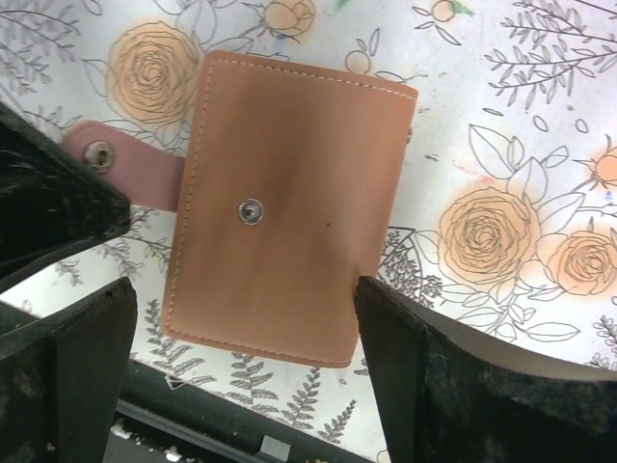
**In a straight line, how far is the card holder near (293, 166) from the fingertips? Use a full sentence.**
The gap from the gripper tips to the card holder is around 4.6 centimeters.

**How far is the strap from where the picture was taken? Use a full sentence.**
Relative to the camera, the strap sits at a depth of 13.7 centimeters.

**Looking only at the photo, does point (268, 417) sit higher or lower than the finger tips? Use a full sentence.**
In the photo, point (268, 417) appears lower than the finger tips.

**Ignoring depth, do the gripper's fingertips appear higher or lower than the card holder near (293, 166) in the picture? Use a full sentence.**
In the picture, the gripper's fingertips appear lower than the card holder near (293, 166).

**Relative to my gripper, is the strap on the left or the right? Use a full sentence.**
With the gripper as reference, the strap sits to the left.

